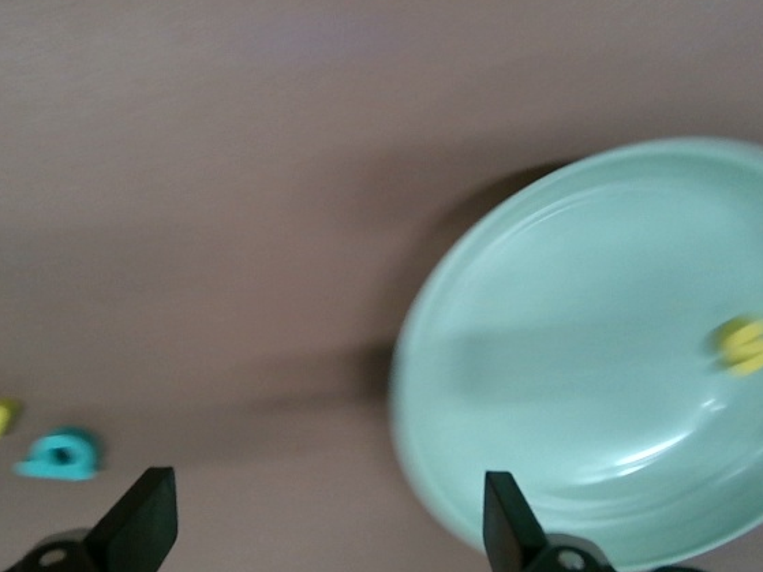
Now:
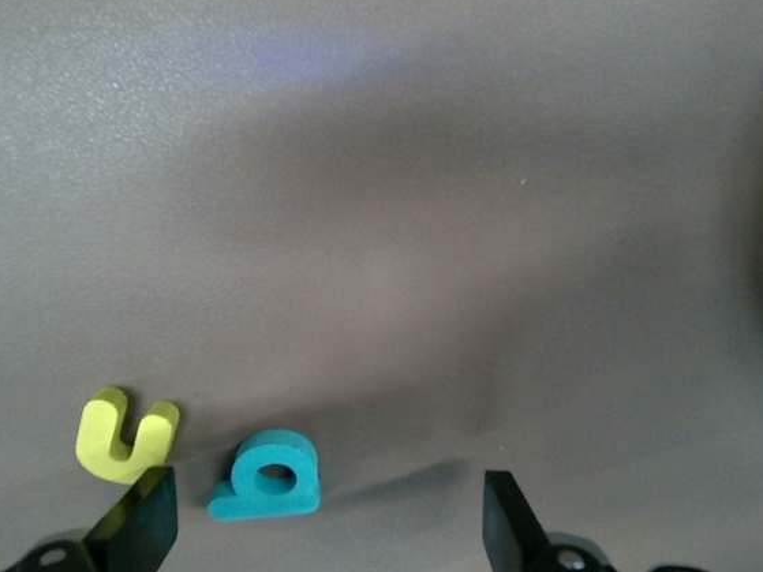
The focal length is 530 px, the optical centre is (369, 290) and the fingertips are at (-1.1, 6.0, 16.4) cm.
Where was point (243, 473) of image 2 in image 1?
[41, 449]
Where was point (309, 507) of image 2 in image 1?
[76, 476]
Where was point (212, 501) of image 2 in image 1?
[17, 462]
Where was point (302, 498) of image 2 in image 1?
[73, 470]
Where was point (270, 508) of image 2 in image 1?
[52, 473]
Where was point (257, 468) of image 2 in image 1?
[50, 448]
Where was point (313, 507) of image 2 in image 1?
[80, 476]
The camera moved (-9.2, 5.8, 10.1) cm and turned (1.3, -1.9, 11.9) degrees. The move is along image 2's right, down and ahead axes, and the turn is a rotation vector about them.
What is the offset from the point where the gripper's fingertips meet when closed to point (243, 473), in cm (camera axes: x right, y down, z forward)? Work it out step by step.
In image 1: (41, 449)
Lens distortion: small
Corrected for the turn = (41, 449) rotated by (-1.3, 1.9, -11.9) degrees = (102, 521)
Disparity in x = 102 - 243 = -141 px
Pixels from centre = 102 - 369 = -267 px
Depth = (focal length · move right - pixels from centre · move ahead) / disparity = (530 · (-9.2) - (-267) · 10.1) / (-141) = (-4876 - (-2696.7)) / (-141) = -2179.3 / (-141) = 15.5 cm
Right of the camera = (x - centre x) · depth / focal length = (243 - 369) · 15.5 / 530 = -3.7 cm
Down from the camera = (y - centre y) · depth / focal length = (473 - 290) · 15.5 / 530 = 5.4 cm
From the fingertips = (right, down, depth) - fingertips = (-3.7, 5.4, 15.5) - (-1.1, 6.0, 16.4) = (-2.6, -0.6, -0.9) cm
Would closing now pinch that exact spot? maybe
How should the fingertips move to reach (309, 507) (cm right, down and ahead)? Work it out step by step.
In image 1: (76, 476)
Lens distortion: small
Corrected for the turn = (76, 476) rotated by (-1.3, 1.9, -11.9) degrees = (141, 541)
Disparity in x = 141 - 309 = -168 px
Pixels from centre = 141 - 369 = -228 px
Depth = (focal length · move right - pixels from centre · move ahead) / disparity = (530 · (-9.2) - (-228) · 10.1) / (-168) = (-4876 - (-2302.8)) / (-168) = -2573.2 / (-168) = 15.3 cm
Right of the camera = (x - centre x) · depth / focal length = (309 - 369) · 15.3 / 530 = -1.7 cm
Down from the camera = (y - centre y) · depth / focal length = (507 - 290) · 15.3 / 530 = 6.3 cm
From the fingertips = (right, down, depth) - fingertips = (-1.7, 6.3, 15.3) - (-1.1, 6.0, 16.4) = (-0.6, 0.3, -1.1) cm
Would closing now pinch that exact spot? yes
